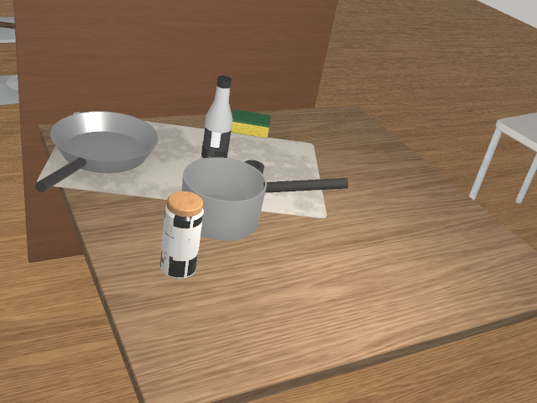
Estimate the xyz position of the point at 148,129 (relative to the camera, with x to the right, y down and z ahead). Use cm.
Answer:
(-28.8, -17.3, 150.6)

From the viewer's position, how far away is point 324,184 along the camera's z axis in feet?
4.185

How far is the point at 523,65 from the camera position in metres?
4.721

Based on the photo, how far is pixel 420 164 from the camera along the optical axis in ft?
5.482

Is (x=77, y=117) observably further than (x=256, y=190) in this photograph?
Yes

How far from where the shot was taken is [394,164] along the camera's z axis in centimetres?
165.0

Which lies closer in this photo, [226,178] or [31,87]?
[226,178]

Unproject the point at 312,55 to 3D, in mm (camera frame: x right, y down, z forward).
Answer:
(145, -478, 2057)

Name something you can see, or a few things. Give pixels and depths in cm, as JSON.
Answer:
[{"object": "bottle", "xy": [218, 122], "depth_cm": 136.9}, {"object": "pan", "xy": [100, 143], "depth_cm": 147.8}]

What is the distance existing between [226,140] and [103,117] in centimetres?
34.0

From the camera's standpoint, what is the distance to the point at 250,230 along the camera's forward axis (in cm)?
127.1

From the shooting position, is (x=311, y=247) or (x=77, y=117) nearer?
(x=311, y=247)

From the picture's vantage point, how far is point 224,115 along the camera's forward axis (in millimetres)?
1368

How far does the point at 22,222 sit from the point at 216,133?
1113 millimetres

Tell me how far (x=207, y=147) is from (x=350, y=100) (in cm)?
231.2

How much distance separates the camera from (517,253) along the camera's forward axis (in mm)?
1387

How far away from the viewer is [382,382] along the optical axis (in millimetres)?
1833

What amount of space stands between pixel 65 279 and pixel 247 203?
100.3 cm
